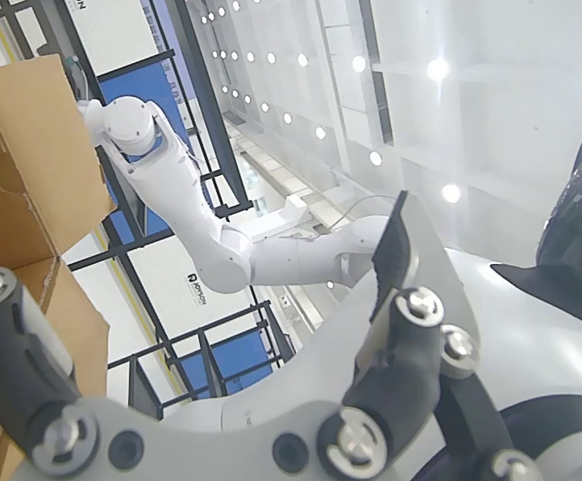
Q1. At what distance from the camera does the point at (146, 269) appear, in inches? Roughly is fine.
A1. Roughly 134 inches.

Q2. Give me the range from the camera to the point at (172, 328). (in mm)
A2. About 3757 millimeters from the camera.

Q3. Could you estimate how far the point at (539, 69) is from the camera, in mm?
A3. 4301 millimeters from the camera.

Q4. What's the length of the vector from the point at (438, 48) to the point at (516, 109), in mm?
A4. Just about 1199 millimeters.

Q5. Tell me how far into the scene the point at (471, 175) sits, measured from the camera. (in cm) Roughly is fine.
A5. 554 centimeters from the camera.

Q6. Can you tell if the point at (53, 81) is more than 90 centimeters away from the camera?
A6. no

